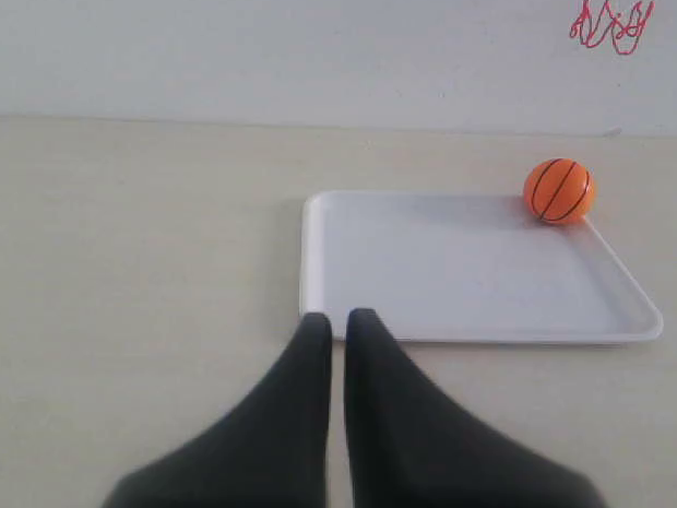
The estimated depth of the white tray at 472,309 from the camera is 406 mm.
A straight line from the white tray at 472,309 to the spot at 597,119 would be 396 mm long.
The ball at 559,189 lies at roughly 472 mm from the camera.
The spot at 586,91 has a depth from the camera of 638 mm.
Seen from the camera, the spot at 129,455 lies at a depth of 298 mm.
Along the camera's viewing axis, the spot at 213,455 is 64 mm out.
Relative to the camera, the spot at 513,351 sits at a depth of 375 mm.
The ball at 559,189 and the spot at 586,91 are 239 mm apart.
